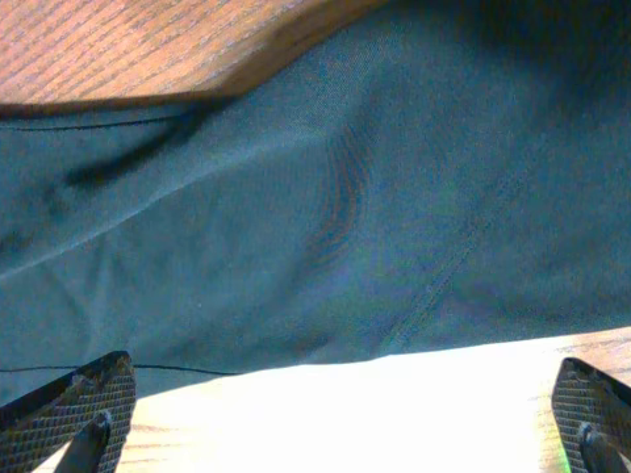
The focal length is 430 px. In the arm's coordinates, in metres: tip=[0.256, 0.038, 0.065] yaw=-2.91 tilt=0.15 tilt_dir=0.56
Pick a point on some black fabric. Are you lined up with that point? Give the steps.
Black fabric: at (484, 181)
Where the gripper would land: (373, 233)
Error right in the picture ≈ 0.038 m
Error up in the picture ≈ 0.023 m
Picture right, in the arm's axes = (cos(yaw), sin(yaw)) = (cos(-2.91), sin(-2.91)) = (-0.973, -0.230)
Picture up, in the arm's axes = (-sin(yaw), cos(yaw)) = (0.230, -0.973)
Move = error right × picture right + error up × picture up = 0.038 × (-0.973, -0.230) + 0.023 × (0.230, -0.973) = (-0.032, -0.031) m
Target = tip + move = (0.256, 0.038) + (-0.032, -0.031) = (0.224, 0.007) m
Length of the move = √((-0.032)² + (-0.031)²) = 0.045 m
Lined up (within 0.02 m)? 0.045 ≥ 0.02, so no
